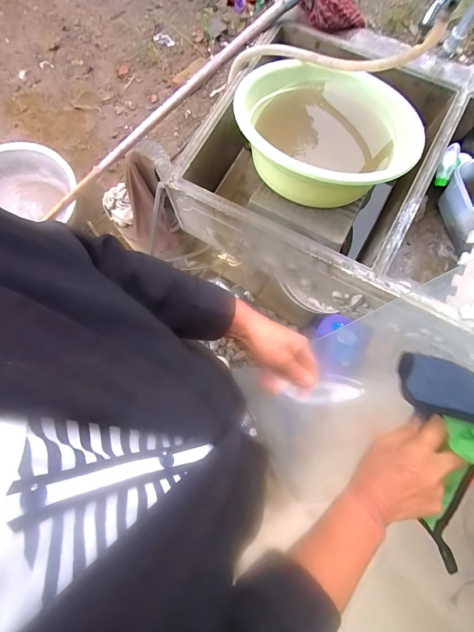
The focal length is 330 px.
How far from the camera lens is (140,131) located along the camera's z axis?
3.144ft

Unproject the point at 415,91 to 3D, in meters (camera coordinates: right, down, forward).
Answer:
(0.442, -0.557, 0.808)

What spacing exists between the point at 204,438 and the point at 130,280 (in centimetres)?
18.3

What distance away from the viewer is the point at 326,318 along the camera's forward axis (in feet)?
4.459

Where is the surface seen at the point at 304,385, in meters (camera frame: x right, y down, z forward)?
(0.088, 0.091, 0.424)

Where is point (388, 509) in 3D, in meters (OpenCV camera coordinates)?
(0.160, 0.204, 0.343)

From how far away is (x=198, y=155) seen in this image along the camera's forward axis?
0.749 m

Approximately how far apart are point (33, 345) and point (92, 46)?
8.084 ft

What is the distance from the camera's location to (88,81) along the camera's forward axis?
184.8cm

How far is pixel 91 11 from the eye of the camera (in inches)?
81.09

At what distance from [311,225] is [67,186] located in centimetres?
144.3

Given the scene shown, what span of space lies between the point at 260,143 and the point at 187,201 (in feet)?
0.649

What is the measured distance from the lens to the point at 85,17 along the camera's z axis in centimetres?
204.3

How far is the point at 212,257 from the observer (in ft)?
4.785

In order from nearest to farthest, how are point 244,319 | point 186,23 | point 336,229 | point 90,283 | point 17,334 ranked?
point 17,334, point 90,283, point 244,319, point 336,229, point 186,23

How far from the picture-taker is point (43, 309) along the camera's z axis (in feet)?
0.654

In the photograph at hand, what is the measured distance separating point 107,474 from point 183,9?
2736 millimetres

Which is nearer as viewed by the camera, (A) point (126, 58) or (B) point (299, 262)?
(B) point (299, 262)

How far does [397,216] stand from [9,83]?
216.8 centimetres

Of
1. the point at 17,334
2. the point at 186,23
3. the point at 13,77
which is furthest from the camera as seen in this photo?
the point at 186,23

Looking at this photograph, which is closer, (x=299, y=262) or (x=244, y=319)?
(x=244, y=319)

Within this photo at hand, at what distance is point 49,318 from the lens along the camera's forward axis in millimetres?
199

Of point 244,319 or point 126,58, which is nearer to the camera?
point 244,319
